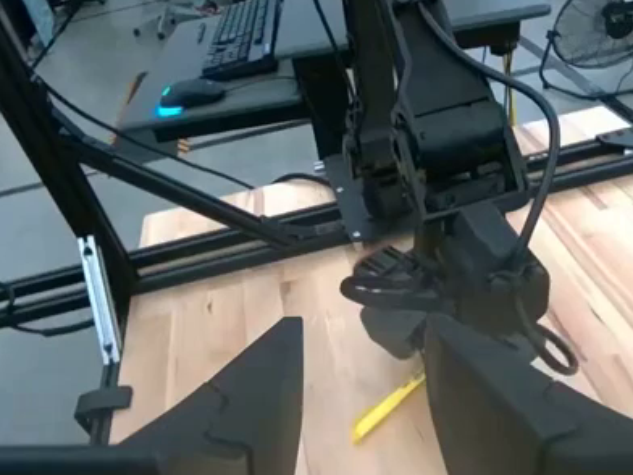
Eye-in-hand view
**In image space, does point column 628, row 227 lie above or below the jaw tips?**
Point column 628, row 227 appears above the jaw tips in the frame.

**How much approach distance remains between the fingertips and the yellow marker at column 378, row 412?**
Roughly 31.3 cm.

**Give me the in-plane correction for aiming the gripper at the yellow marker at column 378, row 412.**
Adjust 4.6 cm to the right and 26.5 cm down.

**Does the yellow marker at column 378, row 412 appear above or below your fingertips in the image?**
The yellow marker at column 378, row 412 appears below the fingertips in the image.

